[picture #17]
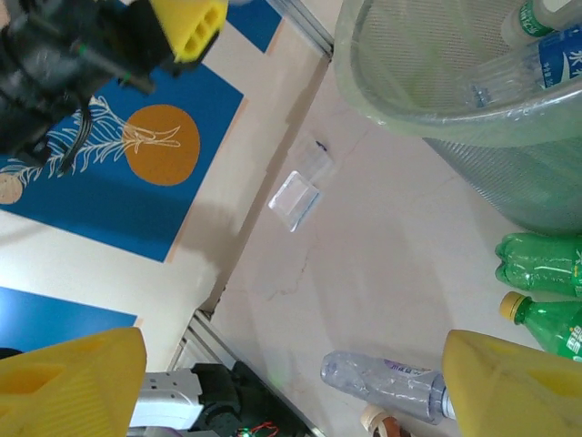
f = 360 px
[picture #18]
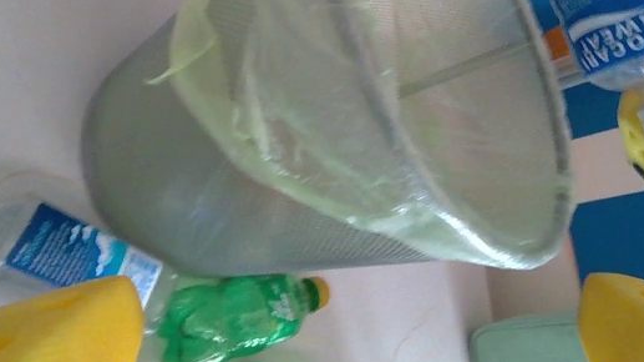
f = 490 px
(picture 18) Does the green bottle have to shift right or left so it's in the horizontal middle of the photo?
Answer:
right
